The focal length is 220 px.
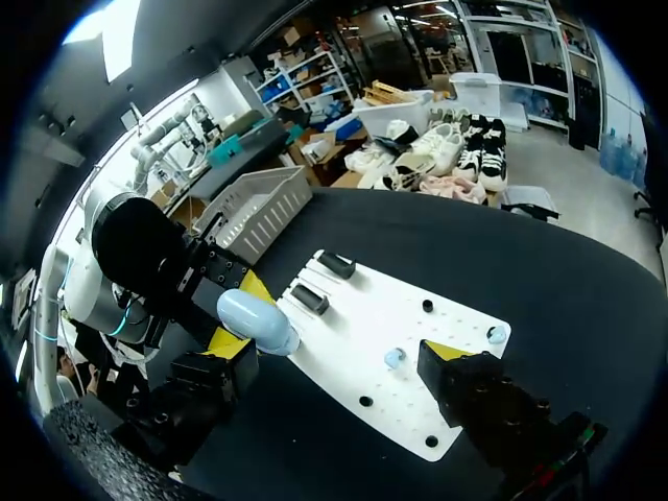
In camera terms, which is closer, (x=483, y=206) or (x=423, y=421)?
(x=423, y=421)

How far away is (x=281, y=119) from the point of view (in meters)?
3.390

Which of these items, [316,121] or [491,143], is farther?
[316,121]

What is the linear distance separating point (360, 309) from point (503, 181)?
2.266 ft

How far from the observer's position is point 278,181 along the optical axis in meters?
0.544

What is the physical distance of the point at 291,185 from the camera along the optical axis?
0.440 meters

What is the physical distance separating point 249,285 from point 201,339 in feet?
0.178

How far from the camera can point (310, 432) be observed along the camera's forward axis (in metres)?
0.194

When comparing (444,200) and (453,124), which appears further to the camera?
(453,124)

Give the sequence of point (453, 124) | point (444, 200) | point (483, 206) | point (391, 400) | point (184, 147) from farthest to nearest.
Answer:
point (184, 147) → point (453, 124) → point (444, 200) → point (483, 206) → point (391, 400)

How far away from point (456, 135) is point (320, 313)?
0.924 metres

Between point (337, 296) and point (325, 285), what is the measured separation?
3.1 centimetres

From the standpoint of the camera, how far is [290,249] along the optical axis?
0.408 m

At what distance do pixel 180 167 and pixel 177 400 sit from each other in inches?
147.52

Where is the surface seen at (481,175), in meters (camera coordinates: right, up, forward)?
(0.480, 0.290, 0.585)

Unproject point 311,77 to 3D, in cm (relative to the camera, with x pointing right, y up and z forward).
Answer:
(-43.2, 294.7, 258.4)

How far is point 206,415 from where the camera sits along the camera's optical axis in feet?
0.154

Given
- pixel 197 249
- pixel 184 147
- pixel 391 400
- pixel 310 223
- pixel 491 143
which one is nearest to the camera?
pixel 197 249

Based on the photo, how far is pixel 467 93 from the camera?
0.772 metres

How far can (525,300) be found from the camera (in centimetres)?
18.1

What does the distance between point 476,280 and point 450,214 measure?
0.400ft

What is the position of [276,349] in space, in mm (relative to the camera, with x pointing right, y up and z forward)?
(-38, -52, 122)

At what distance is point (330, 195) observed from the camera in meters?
0.473
